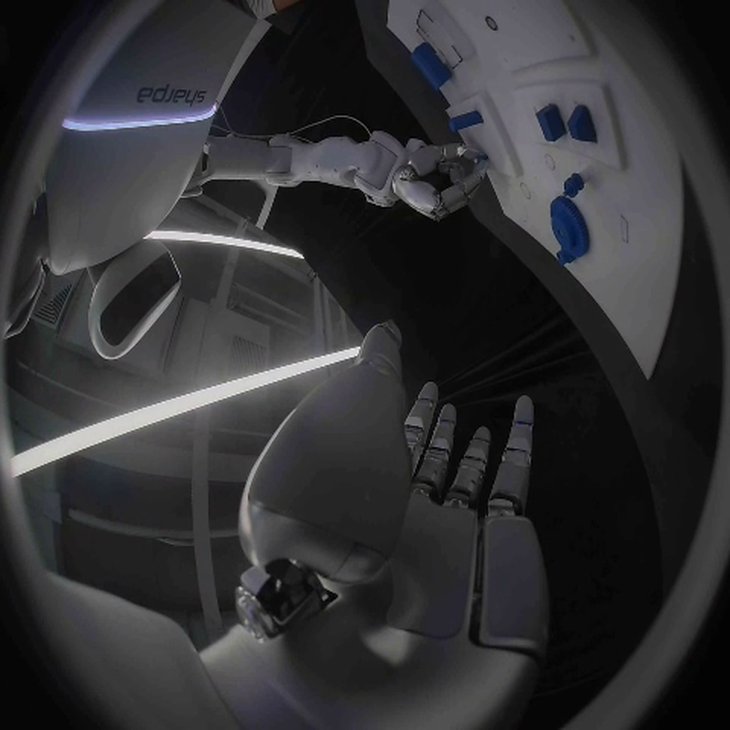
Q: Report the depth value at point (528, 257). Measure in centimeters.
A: Depth: 33.4 centimeters.
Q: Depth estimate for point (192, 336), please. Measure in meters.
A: 1.327 meters.
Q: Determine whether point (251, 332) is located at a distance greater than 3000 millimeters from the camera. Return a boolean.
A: False
